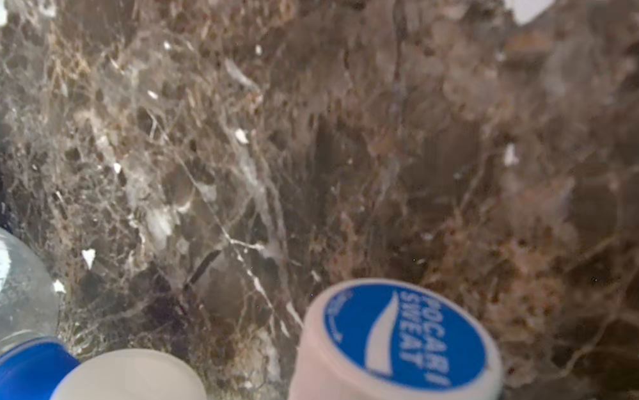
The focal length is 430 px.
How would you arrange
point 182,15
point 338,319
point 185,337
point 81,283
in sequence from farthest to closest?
point 81,283 → point 185,337 → point 182,15 → point 338,319

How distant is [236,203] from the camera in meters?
0.115

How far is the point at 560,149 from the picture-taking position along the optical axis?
75 mm

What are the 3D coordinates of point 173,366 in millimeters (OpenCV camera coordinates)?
(-43, 46, 124)

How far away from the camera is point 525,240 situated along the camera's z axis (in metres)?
0.081

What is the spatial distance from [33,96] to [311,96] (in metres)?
0.105

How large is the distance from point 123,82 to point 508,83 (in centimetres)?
10.2

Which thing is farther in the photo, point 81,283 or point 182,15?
point 81,283

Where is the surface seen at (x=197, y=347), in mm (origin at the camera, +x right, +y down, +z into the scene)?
(-39, 45, 136)

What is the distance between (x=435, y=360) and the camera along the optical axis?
62 millimetres

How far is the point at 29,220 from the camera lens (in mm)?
167

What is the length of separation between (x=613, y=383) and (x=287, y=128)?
0.273 ft

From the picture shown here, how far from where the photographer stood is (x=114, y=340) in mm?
158

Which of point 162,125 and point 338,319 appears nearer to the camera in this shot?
point 338,319

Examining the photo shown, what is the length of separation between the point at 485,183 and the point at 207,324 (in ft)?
0.299

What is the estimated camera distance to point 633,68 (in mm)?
68

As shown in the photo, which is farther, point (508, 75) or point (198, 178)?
point (198, 178)

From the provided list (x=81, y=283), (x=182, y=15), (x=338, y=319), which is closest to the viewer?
(x=338, y=319)

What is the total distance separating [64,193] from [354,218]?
0.358 feet

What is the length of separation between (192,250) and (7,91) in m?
0.088

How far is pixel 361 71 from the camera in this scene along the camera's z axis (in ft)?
0.297

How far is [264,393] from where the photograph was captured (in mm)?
126

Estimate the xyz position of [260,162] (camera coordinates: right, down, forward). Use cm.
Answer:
(-1.4, -0.8, 10.8)
